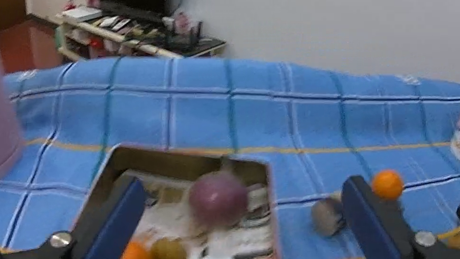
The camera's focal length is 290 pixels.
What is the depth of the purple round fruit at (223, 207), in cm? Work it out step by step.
Real size ≈ 5.0 cm
Edges: (203, 174), (234, 226)
Apparent size = √((234 − 203)² + (226 − 174)²) = 61 px
Depth = focal length × real size / apparent size = 290 × 5.0 / 61 = 23.8 cm
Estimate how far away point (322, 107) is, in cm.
38.7
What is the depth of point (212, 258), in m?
0.213
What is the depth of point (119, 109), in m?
0.335
